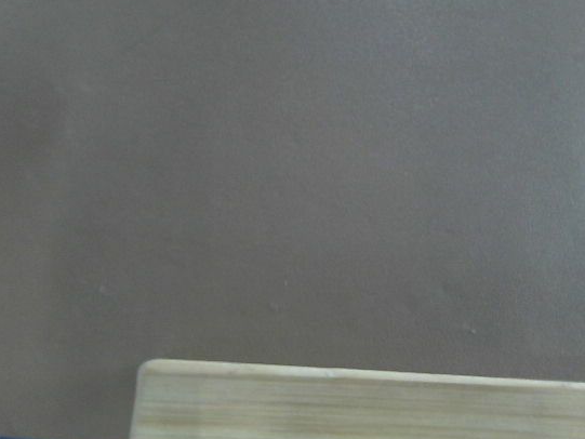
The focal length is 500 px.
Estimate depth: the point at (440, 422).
16.9 cm
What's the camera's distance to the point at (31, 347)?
19.4 cm
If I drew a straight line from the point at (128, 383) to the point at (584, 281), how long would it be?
18.0 cm
